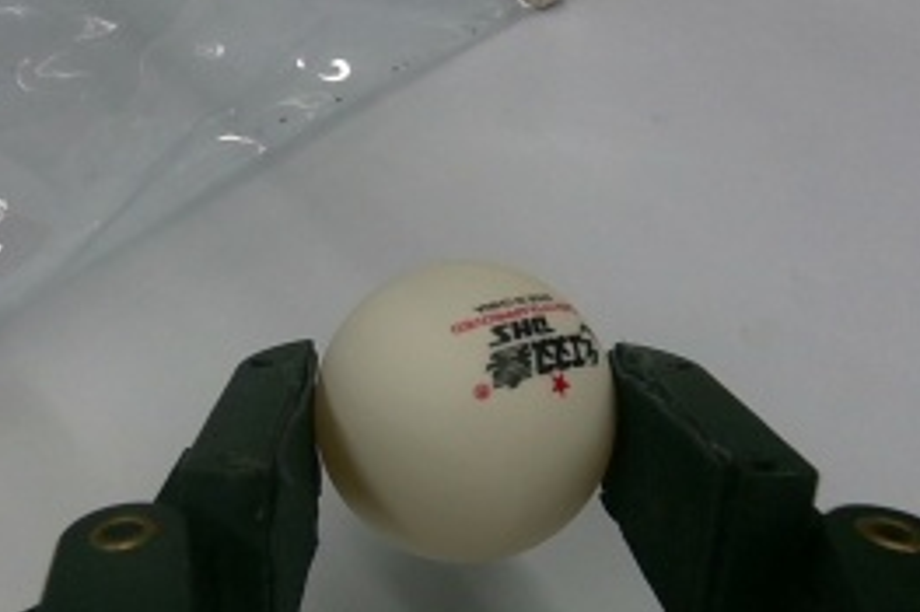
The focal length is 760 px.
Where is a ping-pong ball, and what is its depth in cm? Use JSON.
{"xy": [466, 410], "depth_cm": 7.3}
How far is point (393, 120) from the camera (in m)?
0.186
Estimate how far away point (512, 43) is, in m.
0.200
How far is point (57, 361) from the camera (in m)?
0.153
